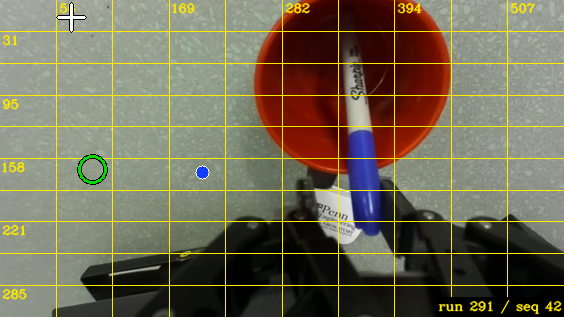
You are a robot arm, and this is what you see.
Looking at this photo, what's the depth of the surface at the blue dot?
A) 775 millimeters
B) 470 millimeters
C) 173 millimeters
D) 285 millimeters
D
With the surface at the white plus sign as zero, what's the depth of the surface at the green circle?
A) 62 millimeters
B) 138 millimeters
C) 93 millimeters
A
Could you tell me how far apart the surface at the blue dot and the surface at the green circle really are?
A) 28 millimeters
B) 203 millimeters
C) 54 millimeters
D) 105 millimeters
D
